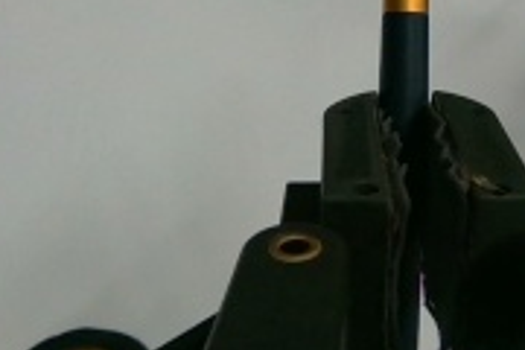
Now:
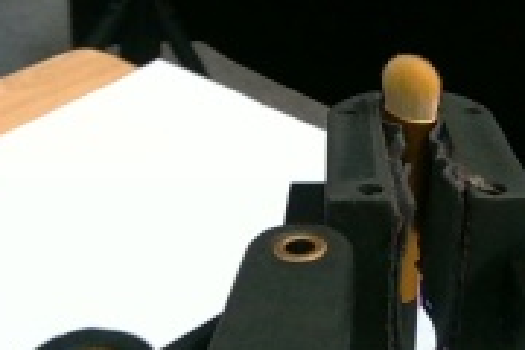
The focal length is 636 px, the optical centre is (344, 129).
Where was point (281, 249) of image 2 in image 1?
on the gripper
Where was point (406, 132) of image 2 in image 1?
moved
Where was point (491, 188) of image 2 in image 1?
on the gripper
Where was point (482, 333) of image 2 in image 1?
on the gripper
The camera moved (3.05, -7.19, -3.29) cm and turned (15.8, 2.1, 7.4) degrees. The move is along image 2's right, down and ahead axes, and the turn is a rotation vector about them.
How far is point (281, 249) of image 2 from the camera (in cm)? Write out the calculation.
Match in image 1: it moves with the camera, so can't triangulate
Estimated depth ≈ 7.2 cm
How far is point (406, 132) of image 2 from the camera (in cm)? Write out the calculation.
Match in image 1: it moved, so can't triangulate
Estimated depth ≈ 10.0 cm
